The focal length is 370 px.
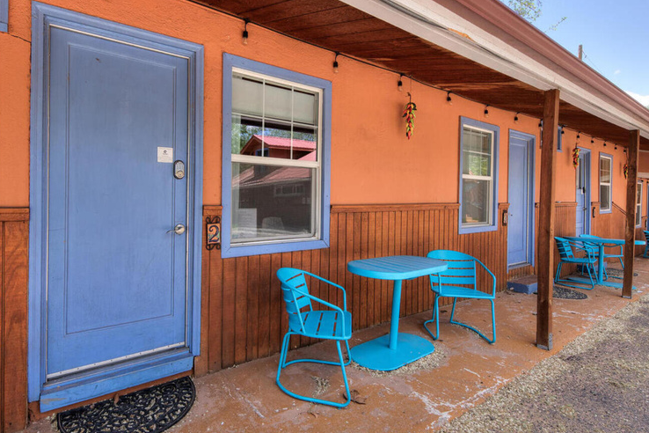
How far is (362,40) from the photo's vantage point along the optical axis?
293cm

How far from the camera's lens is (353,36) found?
2.87 metres

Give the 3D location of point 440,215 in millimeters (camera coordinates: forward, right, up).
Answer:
(4425, 1310, 18)

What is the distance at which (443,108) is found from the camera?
172 inches

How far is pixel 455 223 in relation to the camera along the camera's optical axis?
4658 millimetres

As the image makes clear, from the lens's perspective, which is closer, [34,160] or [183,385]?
[34,160]

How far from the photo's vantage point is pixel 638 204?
1126 centimetres

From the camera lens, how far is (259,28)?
270 centimetres

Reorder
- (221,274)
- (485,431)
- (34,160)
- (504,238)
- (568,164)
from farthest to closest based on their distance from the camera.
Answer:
1. (568,164)
2. (504,238)
3. (221,274)
4. (485,431)
5. (34,160)

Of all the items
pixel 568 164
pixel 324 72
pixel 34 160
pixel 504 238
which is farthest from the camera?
pixel 568 164

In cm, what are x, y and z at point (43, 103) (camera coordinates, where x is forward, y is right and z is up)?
(184, -151, 61)

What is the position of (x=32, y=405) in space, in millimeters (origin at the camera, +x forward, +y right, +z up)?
(1876, -1582, -1022)

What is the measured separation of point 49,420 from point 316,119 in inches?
108

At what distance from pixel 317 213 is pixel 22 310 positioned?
211cm

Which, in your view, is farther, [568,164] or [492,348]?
[568,164]

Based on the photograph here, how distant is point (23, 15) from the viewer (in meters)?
1.75

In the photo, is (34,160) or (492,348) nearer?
(34,160)

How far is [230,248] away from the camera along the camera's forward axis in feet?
8.52

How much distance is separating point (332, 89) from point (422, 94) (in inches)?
52.0

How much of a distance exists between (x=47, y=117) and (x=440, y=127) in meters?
3.77

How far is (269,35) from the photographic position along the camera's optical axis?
2766 mm

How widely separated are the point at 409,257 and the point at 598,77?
2304 millimetres

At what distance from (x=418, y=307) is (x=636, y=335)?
77.1 inches
